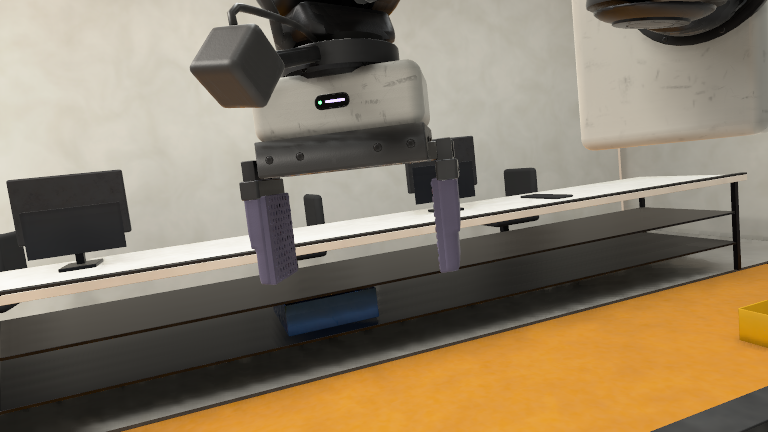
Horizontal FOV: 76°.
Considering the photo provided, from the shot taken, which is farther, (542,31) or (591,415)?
(542,31)

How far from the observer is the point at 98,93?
158.50 inches

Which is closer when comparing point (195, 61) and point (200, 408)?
point (195, 61)

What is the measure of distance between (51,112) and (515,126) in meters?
4.413

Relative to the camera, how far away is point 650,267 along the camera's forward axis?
426.4 cm

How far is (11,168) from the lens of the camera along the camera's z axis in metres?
3.846

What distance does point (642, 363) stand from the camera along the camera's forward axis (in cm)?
245.2

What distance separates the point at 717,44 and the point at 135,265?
269.8 centimetres

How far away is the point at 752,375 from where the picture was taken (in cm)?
221.3

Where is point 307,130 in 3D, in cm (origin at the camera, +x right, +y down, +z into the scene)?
(-4.1, -4.6, 26.5)

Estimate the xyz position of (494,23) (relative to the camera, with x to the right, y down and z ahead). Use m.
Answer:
(1.196, -2.084, 5.294)

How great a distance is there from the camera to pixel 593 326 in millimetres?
3020

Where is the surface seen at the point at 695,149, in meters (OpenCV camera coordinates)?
(3.373, -0.720, 5.297)

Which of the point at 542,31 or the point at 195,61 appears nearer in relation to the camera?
the point at 195,61

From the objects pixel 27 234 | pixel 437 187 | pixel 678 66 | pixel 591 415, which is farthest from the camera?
pixel 27 234

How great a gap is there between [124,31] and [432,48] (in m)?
2.843

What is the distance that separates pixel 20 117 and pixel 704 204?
652.0 cm

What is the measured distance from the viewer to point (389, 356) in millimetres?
2930

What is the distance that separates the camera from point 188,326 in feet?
10.509

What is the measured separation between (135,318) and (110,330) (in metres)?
0.184

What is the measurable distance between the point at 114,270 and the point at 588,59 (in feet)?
8.361

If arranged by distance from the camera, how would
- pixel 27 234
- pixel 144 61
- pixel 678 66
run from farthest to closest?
pixel 144 61, pixel 27 234, pixel 678 66

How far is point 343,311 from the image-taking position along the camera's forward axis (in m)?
2.867
